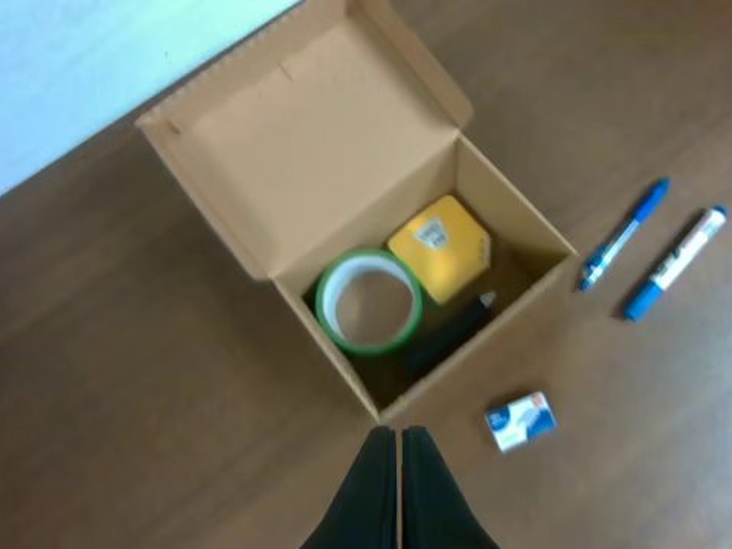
The z-distance from the camera to the surface at (595, 23) is 520 millimetres.
From the surface at (372, 308) to the surface at (601, 67) it is 352 millimetres.
From the lens, the surface at (601, 67) is about 505 millimetres away.
The distance separating the surface at (595, 23) and the surface at (217, 522) is roughly 626 millimetres.
The depth at the surface at (700, 32) is 499 millimetres.
